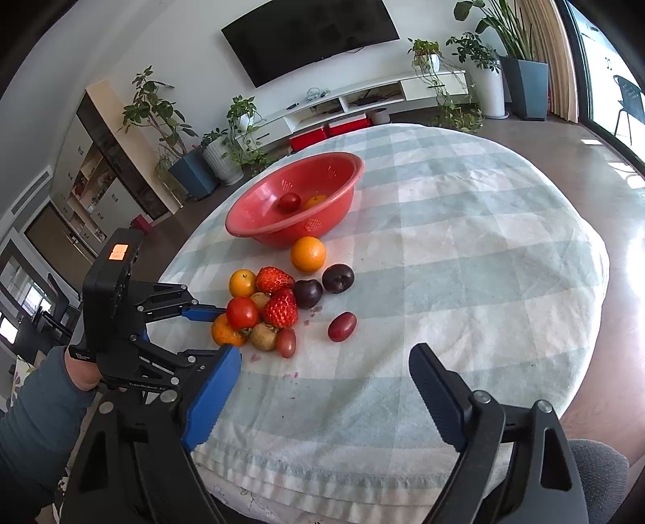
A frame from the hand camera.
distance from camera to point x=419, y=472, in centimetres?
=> Roughly 11.1 centimetres
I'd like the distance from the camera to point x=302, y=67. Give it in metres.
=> Roughly 1.560 metres
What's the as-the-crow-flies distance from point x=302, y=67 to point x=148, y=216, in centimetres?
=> Roughly 277.2 centimetres
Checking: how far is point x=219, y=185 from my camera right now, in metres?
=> Roughly 2.405 metres
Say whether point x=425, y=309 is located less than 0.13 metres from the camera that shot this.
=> No
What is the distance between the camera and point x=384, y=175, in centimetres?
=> Roughly 34.6 centimetres
